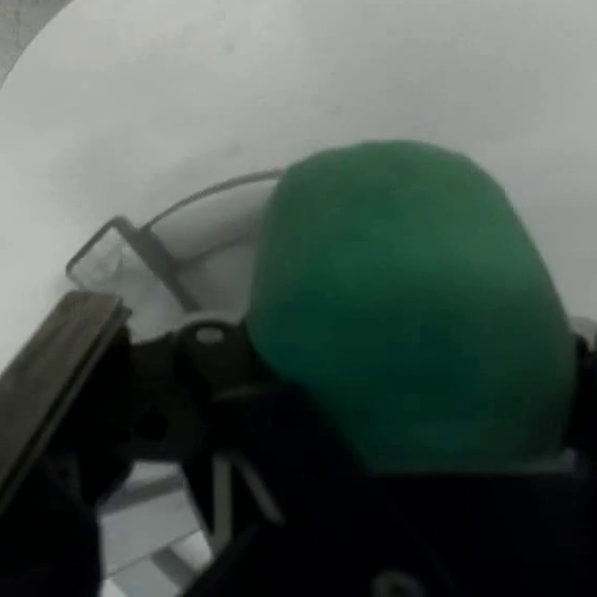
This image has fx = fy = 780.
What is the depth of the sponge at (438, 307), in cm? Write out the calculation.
Actual size ≈ 5.2 cm
Edges: (250, 307), (561, 307)
Size in the image = 561 - 250 = 311 px
Depth = focal length * actual size / size in the image = 780 * 5.2 / 311 = 13.0 cm
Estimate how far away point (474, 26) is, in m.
0.188
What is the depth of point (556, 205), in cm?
19.0
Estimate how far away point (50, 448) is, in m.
0.099
